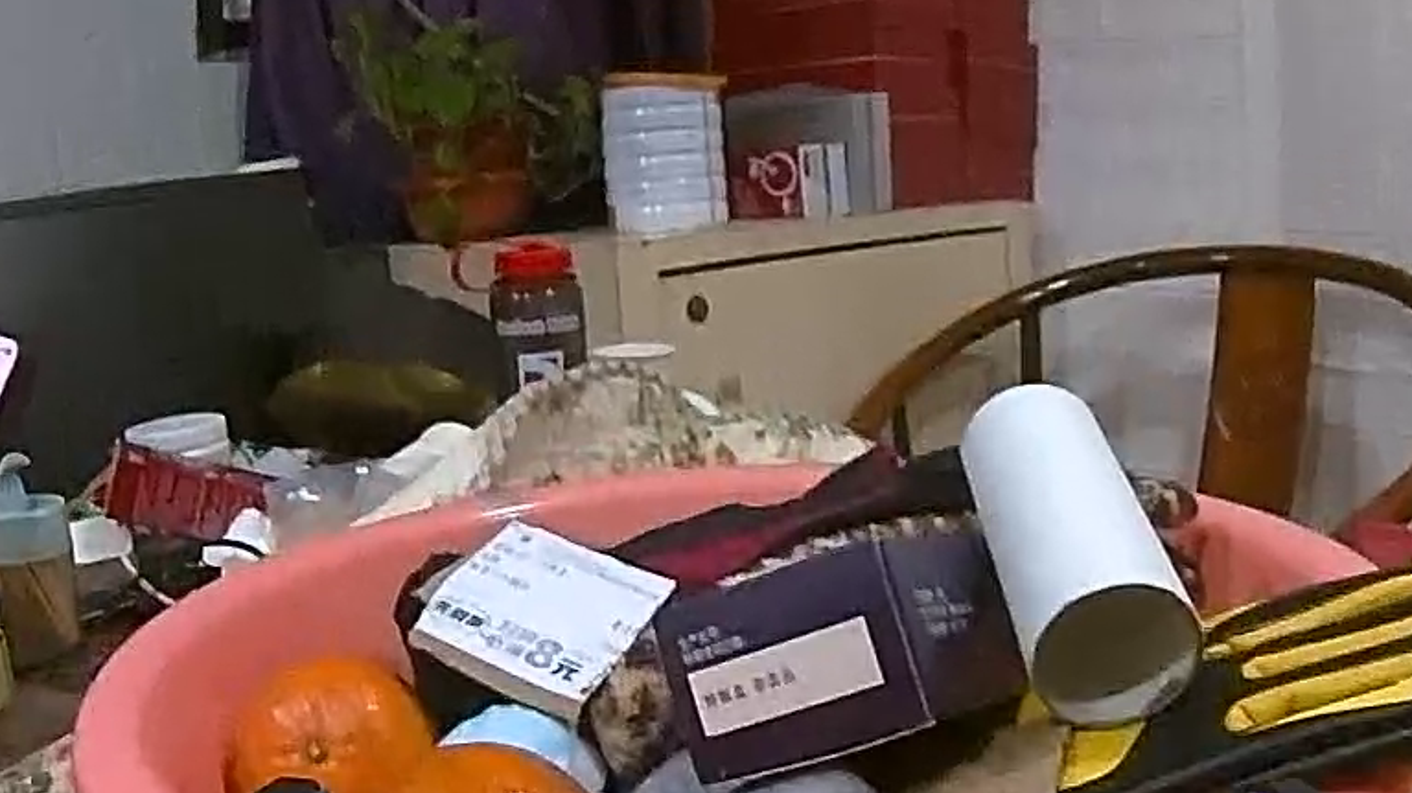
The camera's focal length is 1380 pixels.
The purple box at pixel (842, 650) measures 43 mm across.
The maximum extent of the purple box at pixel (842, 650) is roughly 78 mm.
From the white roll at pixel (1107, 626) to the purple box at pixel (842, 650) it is 58 mm.
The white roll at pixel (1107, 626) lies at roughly 295 mm from the camera.
